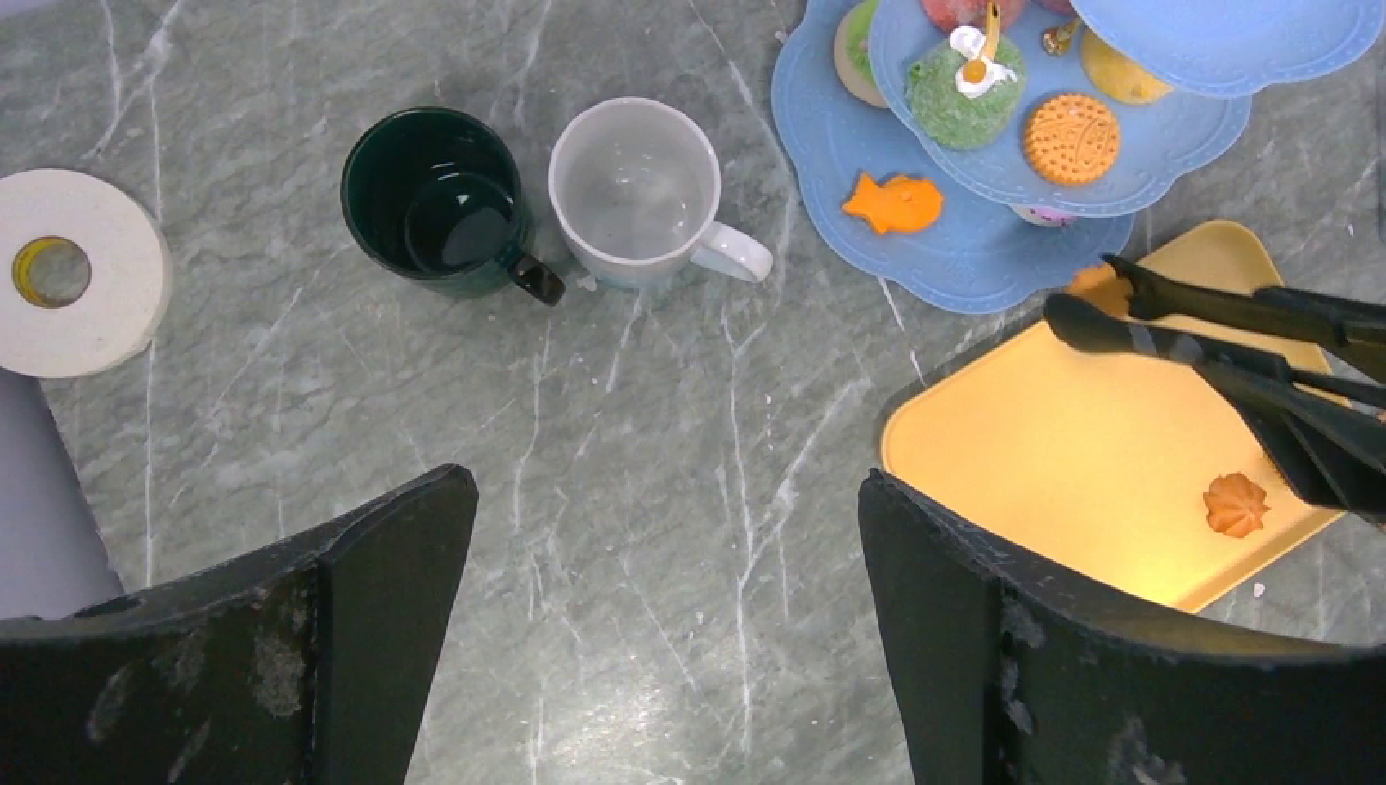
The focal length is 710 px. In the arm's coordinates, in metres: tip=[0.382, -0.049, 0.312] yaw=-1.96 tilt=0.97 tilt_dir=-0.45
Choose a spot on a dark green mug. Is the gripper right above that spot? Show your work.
Dark green mug: pixel (435, 211)
Going straight down, the gripper lands at: (637, 459)
Error right in the image ≈ -0.127 m
Error up in the image ≈ 0.149 m
Image right, in the arm's axes = (cos(yaw), sin(yaw)) = (cos(-1.96), sin(-1.96)) = (-0.379, -0.925)
Image up, in the arm's axes = (-sin(yaw), cos(yaw)) = (0.925, -0.379)
Move = error right · image right + error up · image up = -0.127 · (-0.379, -0.925) + 0.149 · (0.925, -0.379) = (0.186, 0.061) m
Target = tip + move = (0.382, -0.049) + (0.186, 0.061) = (0.568, 0.012) m
Length of the move = √(0.186² + 0.061²) = 0.196 m
Lined up (within 0.02 m)? 0.196 ≥ 0.02, so no
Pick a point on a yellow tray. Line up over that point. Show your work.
Yellow tray: pixel (1071, 445)
Going straight down, the gripper lands at: (637, 459)
Error right in the image ≈ 0.290 m
Error up in the image ≈ 0.013 m
Image right, in the arm's axes = (cos(yaw), sin(yaw)) = (cos(-1.96), sin(-1.96)) = (-0.379, -0.925)
Image up, in the arm's axes = (-sin(yaw), cos(yaw)) = (0.925, -0.379)
Move = error right · image right + error up · image up = 0.290 · (-0.379, -0.925) + 0.013 · (0.925, -0.379) = (-0.098, -0.273) m
Target = tip + move = (0.382, -0.049) + (-0.098, -0.273) = (0.284, -0.322) m
Length of the move = √((-0.098)² + (-0.273)²) = 0.290 m
Lined up before the move (within 0.02 m)? 0.290 ≥ 0.02, so no
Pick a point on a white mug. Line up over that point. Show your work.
White mug: pixel (633, 164)
Going straight down, the gripper lands at: (637, 459)
Error right in the image ≈ -0.007 m
Error up in the image ≈ 0.176 m
Image right, in the arm's axes = (cos(yaw), sin(yaw)) = (cos(-1.96), sin(-1.96)) = (-0.379, -0.925)
Image up, in the arm's axes = (-sin(yaw), cos(yaw)) = (0.925, -0.379)
Move = error right · image right + error up · image up = -0.007 · (-0.379, -0.925) + 0.176 · (0.925, -0.379) = (0.165, -0.060) m
Target = tip + move = (0.382, -0.049) + (0.165, -0.060) = (0.547, -0.109) m
Length of the move = √(0.165² + (-0.060)²) = 0.176 m
Lined up before the move (within 0.02 m)? 0.176 ≥ 0.02, so no
